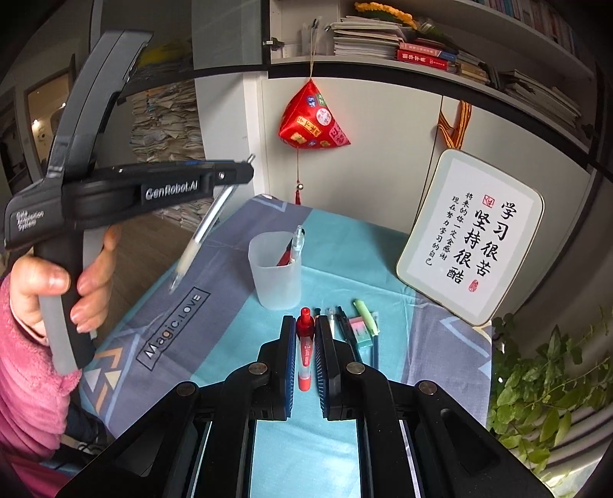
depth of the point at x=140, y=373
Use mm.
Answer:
It's 255 mm away.
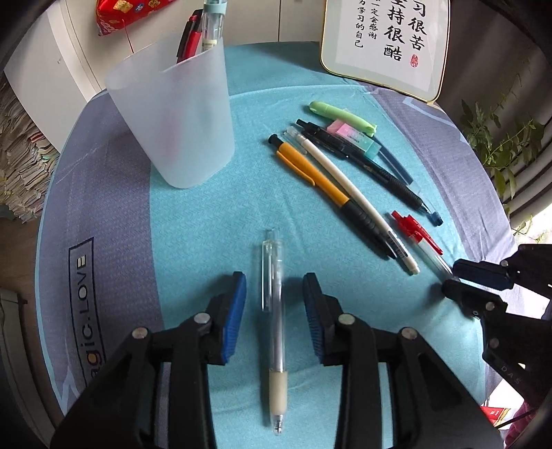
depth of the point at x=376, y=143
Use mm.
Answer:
It's 165 mm away.
